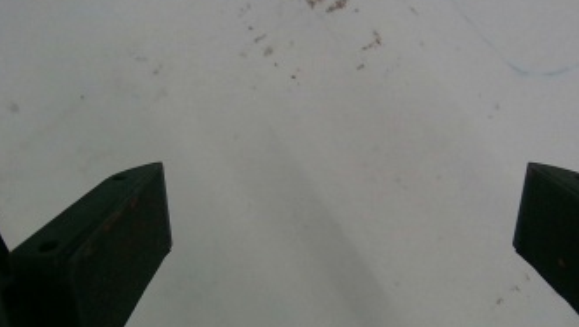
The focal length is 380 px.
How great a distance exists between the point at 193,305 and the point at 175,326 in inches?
0.54

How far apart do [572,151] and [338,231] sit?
0.148m

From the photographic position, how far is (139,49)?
0.233 meters

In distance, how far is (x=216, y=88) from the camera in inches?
8.95

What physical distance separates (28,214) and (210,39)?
0.143m

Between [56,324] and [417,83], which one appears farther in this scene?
[417,83]

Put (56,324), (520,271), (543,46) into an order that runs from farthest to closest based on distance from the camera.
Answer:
(543,46) > (520,271) > (56,324)

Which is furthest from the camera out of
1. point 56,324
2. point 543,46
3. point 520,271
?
point 543,46

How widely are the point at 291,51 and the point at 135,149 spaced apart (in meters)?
0.108

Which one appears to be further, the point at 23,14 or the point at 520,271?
the point at 23,14

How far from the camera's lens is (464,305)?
0.203 meters

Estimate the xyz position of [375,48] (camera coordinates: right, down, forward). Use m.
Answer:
(0.053, -0.071, 0.231)

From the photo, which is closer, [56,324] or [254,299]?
[56,324]

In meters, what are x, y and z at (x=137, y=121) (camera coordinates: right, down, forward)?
(-0.089, -0.025, 0.225)

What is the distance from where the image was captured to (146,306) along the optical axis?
206 mm

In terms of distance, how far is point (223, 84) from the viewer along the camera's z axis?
22.8cm

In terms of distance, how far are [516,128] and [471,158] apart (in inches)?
1.36

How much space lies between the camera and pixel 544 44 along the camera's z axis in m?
0.230

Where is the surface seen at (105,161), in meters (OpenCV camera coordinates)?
(-0.105, -0.001, 0.221)

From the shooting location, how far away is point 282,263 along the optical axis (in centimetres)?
20.9

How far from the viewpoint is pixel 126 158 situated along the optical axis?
0.221 meters

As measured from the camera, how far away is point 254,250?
211 mm

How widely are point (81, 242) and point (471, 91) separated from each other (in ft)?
0.734
